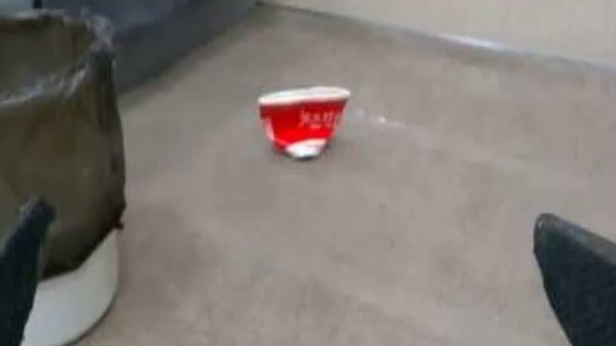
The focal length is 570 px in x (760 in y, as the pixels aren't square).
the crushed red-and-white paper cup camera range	1015mm
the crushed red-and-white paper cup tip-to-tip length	136mm
